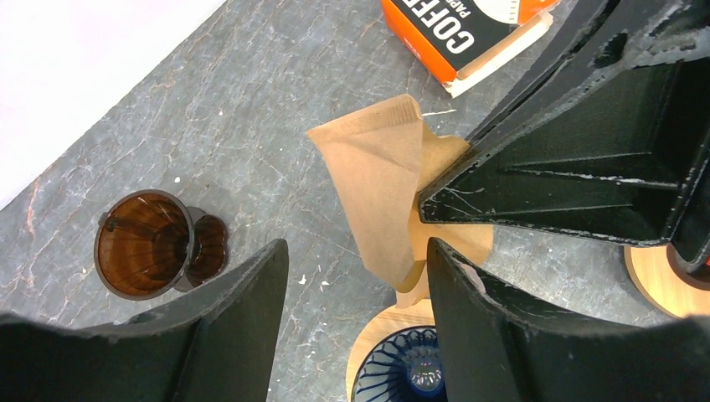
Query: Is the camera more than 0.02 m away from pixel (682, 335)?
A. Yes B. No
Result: A
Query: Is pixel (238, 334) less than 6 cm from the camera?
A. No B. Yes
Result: A
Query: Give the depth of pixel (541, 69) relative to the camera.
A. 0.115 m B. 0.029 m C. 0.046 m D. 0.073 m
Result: A
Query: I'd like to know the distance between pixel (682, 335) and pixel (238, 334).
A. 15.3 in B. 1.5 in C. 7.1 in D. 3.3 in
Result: D
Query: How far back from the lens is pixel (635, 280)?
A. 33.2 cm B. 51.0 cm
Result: A
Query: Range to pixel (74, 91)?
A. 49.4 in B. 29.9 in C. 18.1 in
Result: C
